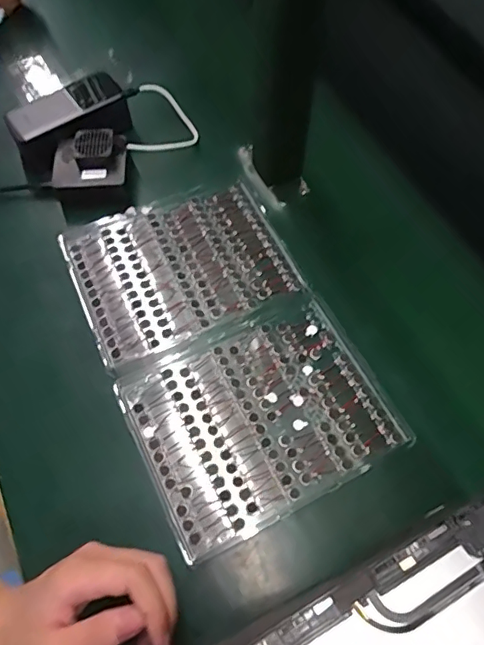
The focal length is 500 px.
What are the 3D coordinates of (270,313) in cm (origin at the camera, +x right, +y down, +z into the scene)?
(2.7, -0.9, 48.5)

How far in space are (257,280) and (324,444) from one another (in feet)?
0.567

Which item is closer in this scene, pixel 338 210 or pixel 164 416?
pixel 164 416

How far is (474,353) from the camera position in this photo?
2.092 ft

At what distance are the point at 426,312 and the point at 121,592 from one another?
47.8cm

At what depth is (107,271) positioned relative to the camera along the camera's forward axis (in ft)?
1.666

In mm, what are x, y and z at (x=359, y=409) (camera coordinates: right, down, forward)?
(103, 77, 444)

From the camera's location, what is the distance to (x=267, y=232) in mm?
528

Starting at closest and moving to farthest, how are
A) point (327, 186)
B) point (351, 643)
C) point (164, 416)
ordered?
1. point (351, 643)
2. point (164, 416)
3. point (327, 186)

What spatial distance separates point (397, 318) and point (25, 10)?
0.675 meters

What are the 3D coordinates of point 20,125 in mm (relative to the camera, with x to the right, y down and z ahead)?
(-233, -207, 529)

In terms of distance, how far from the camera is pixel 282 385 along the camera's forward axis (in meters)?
0.451

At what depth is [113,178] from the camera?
54.4 cm

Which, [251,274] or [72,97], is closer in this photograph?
[251,274]

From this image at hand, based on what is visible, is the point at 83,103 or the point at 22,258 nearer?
the point at 22,258

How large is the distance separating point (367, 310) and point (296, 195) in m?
0.172

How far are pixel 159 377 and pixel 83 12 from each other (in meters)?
0.618

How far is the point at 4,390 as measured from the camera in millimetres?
474

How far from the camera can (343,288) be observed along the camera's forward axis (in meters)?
0.610

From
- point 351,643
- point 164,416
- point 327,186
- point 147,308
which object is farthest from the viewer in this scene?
point 327,186

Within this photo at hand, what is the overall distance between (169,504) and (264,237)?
279 mm

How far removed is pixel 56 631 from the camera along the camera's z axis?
0.986 ft

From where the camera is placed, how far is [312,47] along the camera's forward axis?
1.452 ft
